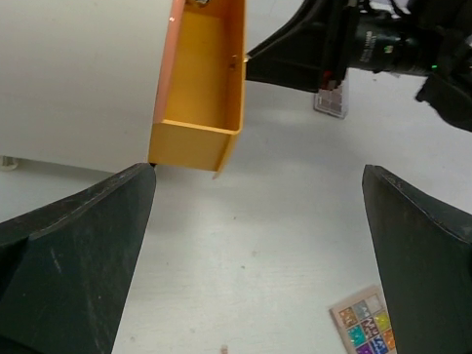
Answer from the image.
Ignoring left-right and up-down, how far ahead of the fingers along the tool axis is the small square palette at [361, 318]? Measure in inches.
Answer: 0.9 inches forward.
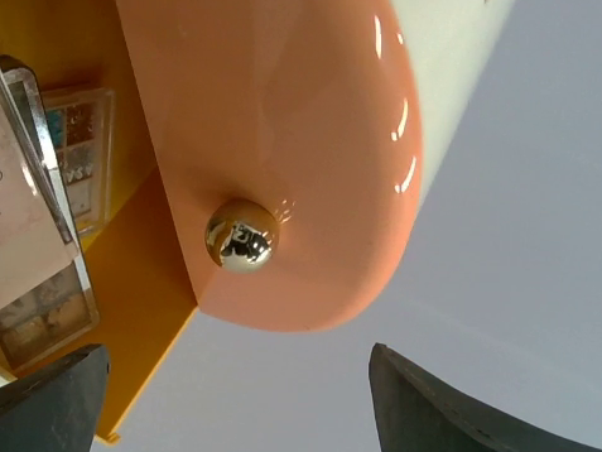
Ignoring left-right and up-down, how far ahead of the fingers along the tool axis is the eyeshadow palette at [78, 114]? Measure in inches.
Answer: 4.4 inches forward.
